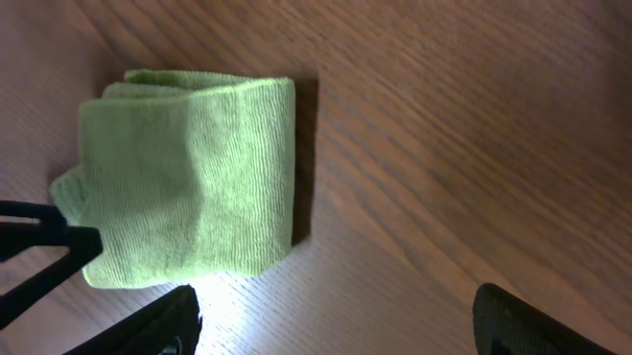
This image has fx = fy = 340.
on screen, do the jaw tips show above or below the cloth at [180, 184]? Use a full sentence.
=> The jaw tips appear below the cloth at [180, 184] in the picture.
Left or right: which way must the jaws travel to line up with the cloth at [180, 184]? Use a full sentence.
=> To center on the cloth at [180, 184], the arm must translate left.
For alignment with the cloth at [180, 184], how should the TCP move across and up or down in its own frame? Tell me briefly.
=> Go 3.9 inches to the left and 0.8 inches down.
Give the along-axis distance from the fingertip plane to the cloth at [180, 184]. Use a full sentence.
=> The cloth at [180, 184] lies ahead of the gripper tips, along the gripper axis, by 5.1 inches.
